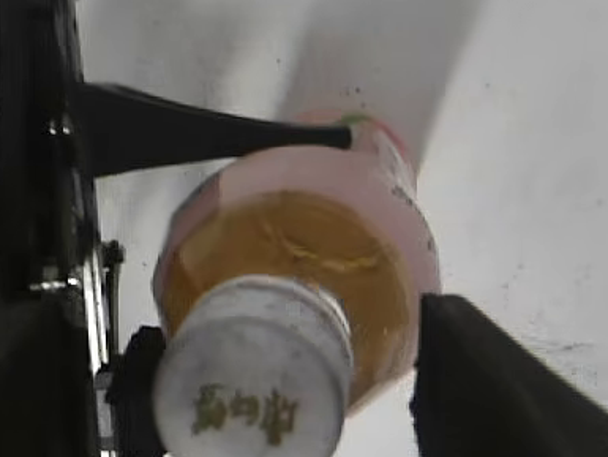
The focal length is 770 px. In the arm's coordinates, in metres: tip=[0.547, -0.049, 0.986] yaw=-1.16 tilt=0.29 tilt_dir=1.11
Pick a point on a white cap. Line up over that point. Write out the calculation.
White cap: at (255, 369)
Where the gripper would land: (239, 355)
Gap right in the picture ≈ 0.003 m
Gap up in the picture ≈ 0.001 m
Picture right, in the arm's axes = (cos(yaw), sin(yaw)) = (cos(-1.16), sin(-1.16)) = (0.399, -0.917)
Picture up, in the arm's axes = (-sin(yaw), cos(yaw)) = (0.917, 0.399)
Move = gap right × picture right + gap up × picture up = 0.003 × (0.399, -0.917) + 0.001 × (0.917, 0.399) = (0.002, -0.002) m
New position = tip + move = (0.547, -0.049) + (0.002, -0.002) = (0.549, -0.051) m
Length of the move = √(0.002² + (-0.002)²) = 0.003 m
Lined up already (within 0.02 m)? 0.003 < 0.02, so yes
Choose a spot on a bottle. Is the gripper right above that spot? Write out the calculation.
Bottle: at (297, 266)
Where the gripper would land: (239, 355)
Gap right in the picture ≈ 0.005 m
Gap up in the picture ≈ 0.004 m
Picture right, in the arm's axes = (cos(yaw), sin(yaw)) = (cos(-1.16), sin(-1.16)) = (0.399, -0.917)
Picture up, in the arm's axes = (-sin(yaw), cos(yaw)) = (0.917, 0.399)
Move = gap right × picture right + gap up × picture up = 0.005 × (0.399, -0.917) + 0.004 × (0.917, 0.399) = (0.006, -0.003) m
New position = tip + move = (0.547, -0.049) + (0.006, -0.003) = (0.553, -0.052) m
Length of the move = √(0.006² + (-0.003)²) = 0.007 m
Lined up (within 0.02 m)? 0.007 < 0.02, so yes
